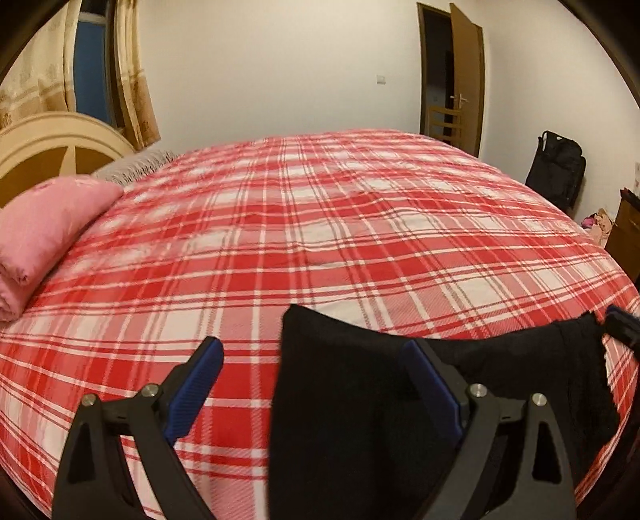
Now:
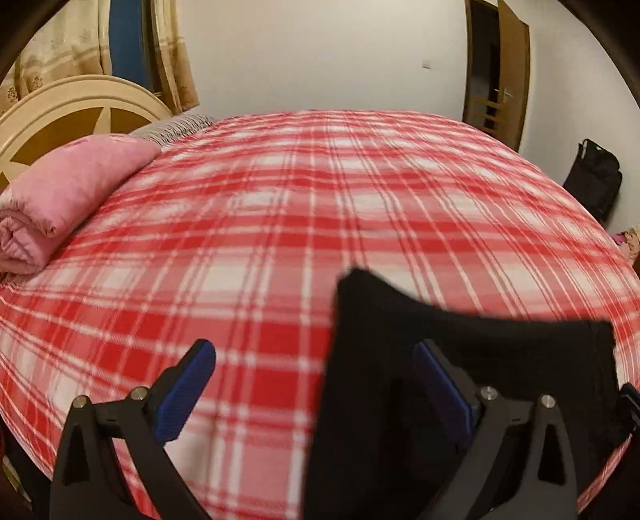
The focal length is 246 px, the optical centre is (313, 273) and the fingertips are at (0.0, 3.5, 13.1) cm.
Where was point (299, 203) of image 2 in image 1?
[249, 242]
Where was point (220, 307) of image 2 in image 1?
[178, 353]
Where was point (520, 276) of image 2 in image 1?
[476, 287]
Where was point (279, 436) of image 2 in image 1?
[239, 469]
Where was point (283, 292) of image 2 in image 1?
[234, 336]
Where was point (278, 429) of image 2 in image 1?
[237, 463]
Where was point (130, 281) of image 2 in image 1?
[98, 330]
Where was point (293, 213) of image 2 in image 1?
[243, 253]
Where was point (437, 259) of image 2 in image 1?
[386, 282]
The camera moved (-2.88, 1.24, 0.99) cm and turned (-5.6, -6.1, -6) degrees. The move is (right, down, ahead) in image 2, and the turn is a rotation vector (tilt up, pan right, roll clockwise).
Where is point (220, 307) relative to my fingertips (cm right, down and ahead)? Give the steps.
In image 1: (178, 353)
Lens distortion: too large to triangulate
Depth by eye ≈ 21.3 cm
Right of the camera ≈ -8.5 cm
Down from the camera ≈ 3.2 cm
Offset = (right, down, depth) − fingertips = (-8.5, 3.2, 21.3) − (0.0, 3.5, 13.1) = (-8.5, -0.3, 8.2) cm
Between the fingers? no
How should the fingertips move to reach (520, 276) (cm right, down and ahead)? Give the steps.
In image 1: (476, 287)
Lens distortion: too large to triangulate
Depth by eye ≈ 21.9 cm
Right of the camera ≈ 25.2 cm
Down from the camera ≈ 0.3 cm
Offset = (right, down, depth) − fingertips = (25.2, 0.3, 21.9) − (0.0, 3.5, 13.1) = (25.2, -3.2, 8.8) cm
Between the fingers? no
